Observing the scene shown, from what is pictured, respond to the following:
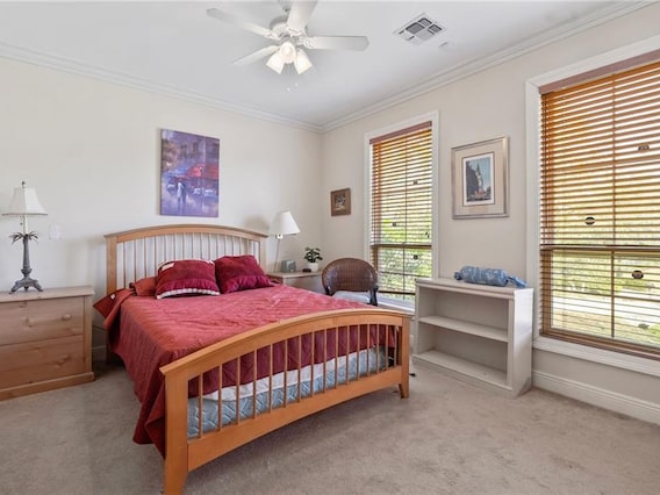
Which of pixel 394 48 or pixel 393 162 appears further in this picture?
pixel 393 162

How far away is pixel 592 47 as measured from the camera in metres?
2.44

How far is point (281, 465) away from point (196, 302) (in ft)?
4.92

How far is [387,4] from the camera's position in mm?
2361

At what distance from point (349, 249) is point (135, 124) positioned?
2.75 m

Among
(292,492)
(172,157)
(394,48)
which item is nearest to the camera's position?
(292,492)

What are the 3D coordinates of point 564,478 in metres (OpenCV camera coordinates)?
(1.15, 1.13, 1.69)

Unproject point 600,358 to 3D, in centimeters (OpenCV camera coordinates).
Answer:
(189, 78, 240)

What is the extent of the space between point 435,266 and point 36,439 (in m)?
3.24

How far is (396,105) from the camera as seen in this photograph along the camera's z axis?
388 centimetres

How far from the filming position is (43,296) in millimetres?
2657

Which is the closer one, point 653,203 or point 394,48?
point 653,203

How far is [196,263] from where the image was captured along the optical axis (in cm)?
337

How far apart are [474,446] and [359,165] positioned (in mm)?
3294

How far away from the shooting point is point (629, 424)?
2.16 metres

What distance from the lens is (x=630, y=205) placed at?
2.31 m

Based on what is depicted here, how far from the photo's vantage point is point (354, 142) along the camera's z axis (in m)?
4.46

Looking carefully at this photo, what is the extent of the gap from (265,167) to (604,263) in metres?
3.64

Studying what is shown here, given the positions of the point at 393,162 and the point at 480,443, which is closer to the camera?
the point at 480,443

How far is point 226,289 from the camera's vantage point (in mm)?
3379

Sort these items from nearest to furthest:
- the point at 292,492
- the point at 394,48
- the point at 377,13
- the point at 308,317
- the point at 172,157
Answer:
the point at 292,492 → the point at 308,317 → the point at 377,13 → the point at 394,48 → the point at 172,157

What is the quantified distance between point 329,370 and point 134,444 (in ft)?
3.86

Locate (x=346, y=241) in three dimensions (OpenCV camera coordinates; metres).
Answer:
(0.23, -0.08, 4.60)
